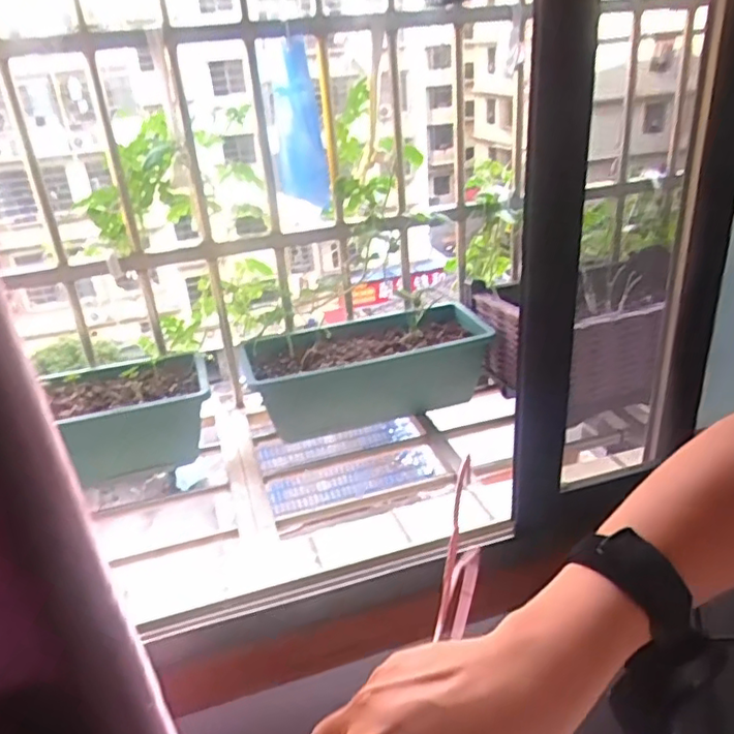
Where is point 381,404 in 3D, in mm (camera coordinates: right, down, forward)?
(27, 69, 1178)

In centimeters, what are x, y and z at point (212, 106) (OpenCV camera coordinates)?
(-26.5, -44.6, 111.2)

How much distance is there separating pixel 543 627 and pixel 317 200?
0.99 meters

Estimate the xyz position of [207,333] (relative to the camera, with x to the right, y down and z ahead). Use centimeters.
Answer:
(-29.9, -6.3, 121.4)

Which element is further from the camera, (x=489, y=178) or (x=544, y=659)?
(x=489, y=178)

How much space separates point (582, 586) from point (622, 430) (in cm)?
85.9

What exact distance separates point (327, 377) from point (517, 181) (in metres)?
0.61

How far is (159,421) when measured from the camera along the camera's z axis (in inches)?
40.47

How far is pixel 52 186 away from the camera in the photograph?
1042mm

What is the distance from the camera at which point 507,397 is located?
1.23m

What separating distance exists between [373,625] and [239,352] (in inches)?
26.04

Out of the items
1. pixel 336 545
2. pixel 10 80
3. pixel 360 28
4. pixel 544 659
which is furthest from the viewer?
pixel 360 28

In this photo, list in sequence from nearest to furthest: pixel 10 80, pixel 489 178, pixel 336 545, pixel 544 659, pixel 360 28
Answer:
1. pixel 544 659
2. pixel 336 545
3. pixel 10 80
4. pixel 360 28
5. pixel 489 178

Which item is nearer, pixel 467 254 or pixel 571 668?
pixel 571 668

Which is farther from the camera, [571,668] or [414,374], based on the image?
[414,374]

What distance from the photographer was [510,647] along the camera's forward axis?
0.980 ft

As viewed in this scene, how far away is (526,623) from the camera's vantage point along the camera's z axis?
0.31m

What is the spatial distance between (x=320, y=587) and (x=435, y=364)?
0.58 m

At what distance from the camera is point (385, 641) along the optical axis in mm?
695

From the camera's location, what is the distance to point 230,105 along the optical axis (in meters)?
1.11

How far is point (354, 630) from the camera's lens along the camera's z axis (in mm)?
673

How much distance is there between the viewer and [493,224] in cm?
127.7

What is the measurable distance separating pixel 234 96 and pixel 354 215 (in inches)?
11.64
